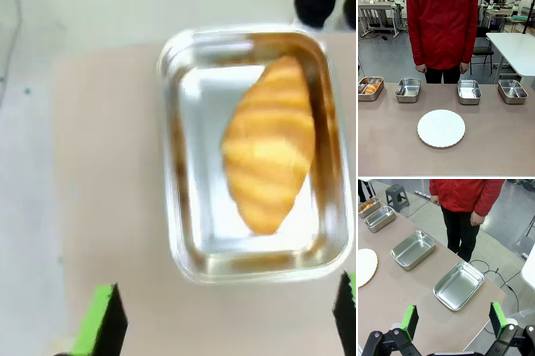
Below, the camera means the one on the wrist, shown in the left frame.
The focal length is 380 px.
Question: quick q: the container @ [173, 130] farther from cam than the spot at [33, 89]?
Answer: no

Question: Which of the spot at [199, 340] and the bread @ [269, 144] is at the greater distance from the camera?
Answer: the spot at [199, 340]

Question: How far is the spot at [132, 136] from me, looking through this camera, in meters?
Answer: approx. 0.319 m

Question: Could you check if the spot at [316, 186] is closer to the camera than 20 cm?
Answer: no

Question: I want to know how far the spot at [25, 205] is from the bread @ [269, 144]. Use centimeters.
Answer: approx. 114.9 cm

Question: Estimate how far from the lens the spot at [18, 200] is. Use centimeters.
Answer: approx. 124.2 cm

